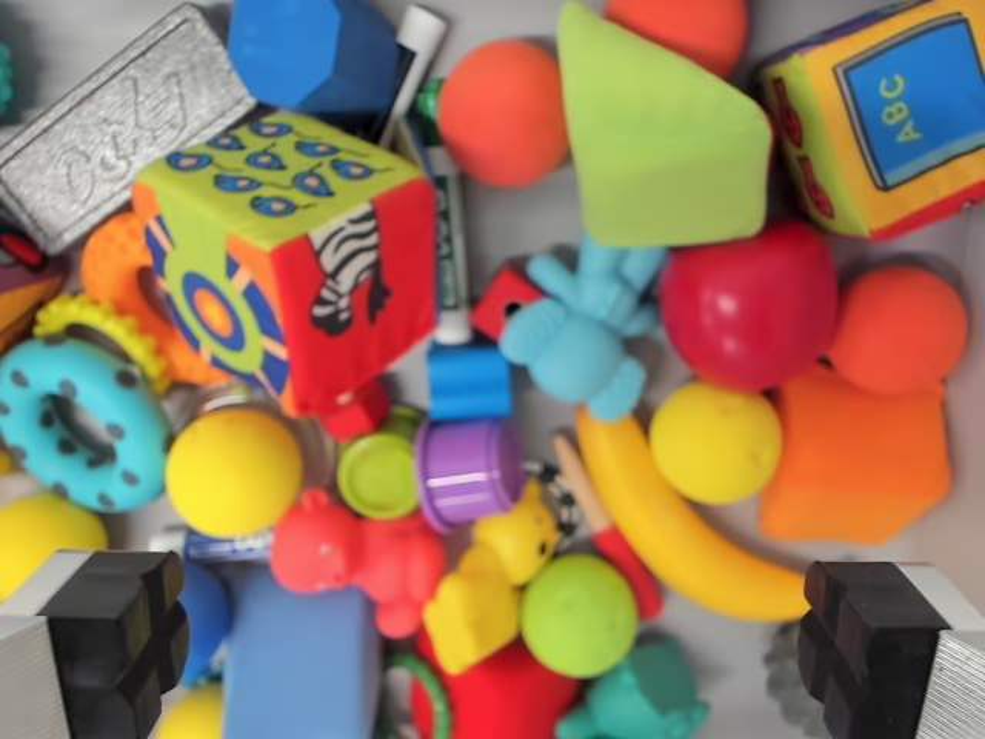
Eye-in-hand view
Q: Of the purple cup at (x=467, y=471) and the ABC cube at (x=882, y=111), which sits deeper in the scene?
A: The purple cup lies farther out.
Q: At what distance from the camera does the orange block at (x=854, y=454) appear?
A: 38 centimetres, roughly.
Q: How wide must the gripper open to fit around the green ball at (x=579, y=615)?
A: Maybe 6 centimetres.
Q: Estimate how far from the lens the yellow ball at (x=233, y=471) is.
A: Close to 36 centimetres.
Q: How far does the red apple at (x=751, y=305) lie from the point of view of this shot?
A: Depth: 33 centimetres.
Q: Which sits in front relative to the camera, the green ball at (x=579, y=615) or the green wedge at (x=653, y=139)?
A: That would be the green wedge.
